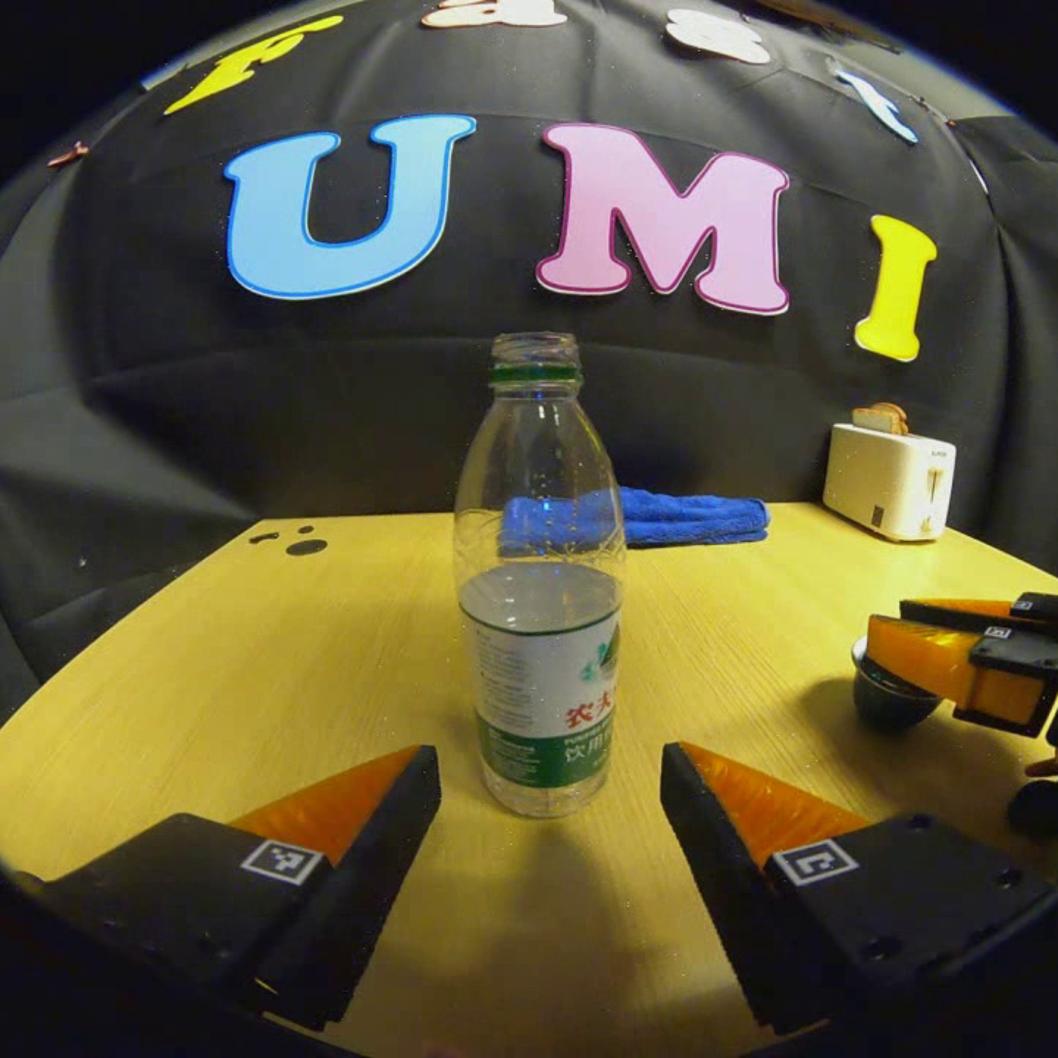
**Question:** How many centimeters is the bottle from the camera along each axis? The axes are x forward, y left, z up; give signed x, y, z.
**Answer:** (13.3, 0.1, 1.4)

